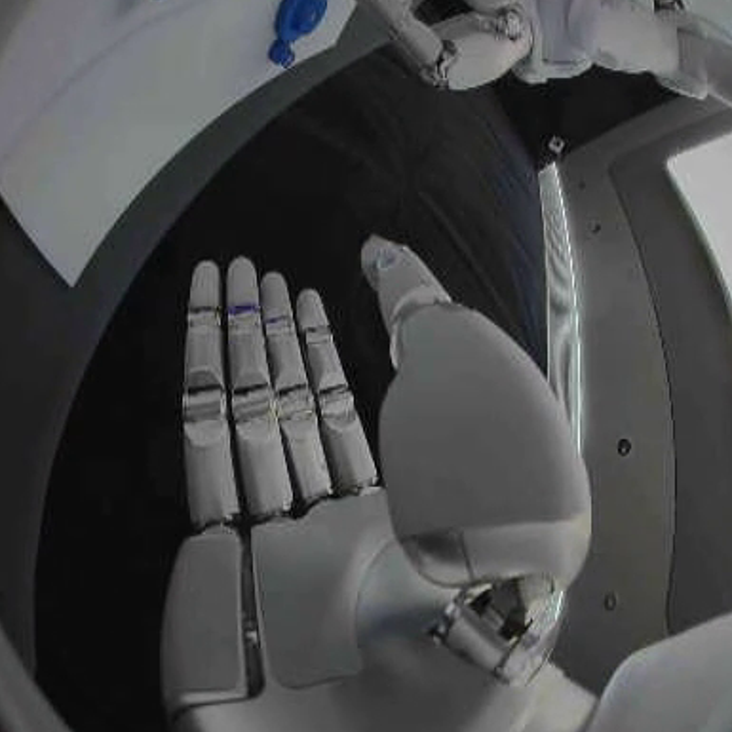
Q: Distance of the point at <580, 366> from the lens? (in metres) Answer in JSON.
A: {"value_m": 1.28}
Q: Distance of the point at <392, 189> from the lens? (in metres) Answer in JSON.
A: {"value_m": 0.84}
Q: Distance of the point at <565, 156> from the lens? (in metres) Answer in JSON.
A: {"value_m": 1.84}
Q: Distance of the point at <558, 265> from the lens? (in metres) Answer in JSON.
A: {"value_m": 1.69}
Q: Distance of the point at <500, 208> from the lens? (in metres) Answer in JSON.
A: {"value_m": 1.38}
